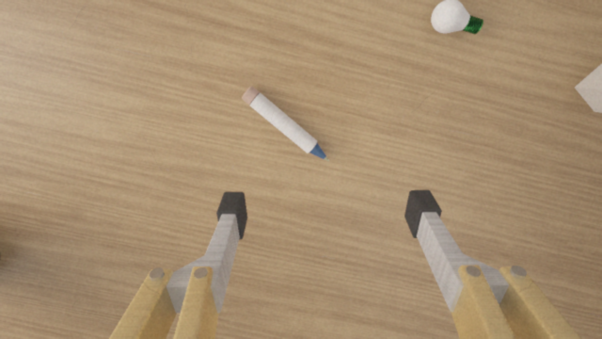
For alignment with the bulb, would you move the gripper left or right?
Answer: right
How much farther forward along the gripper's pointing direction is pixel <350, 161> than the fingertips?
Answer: roughly 134 mm
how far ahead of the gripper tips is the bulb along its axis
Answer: roughly 139 mm
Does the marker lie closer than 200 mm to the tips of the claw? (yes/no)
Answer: yes
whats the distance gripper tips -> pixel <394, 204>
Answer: roughly 175 mm
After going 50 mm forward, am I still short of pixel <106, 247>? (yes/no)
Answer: yes
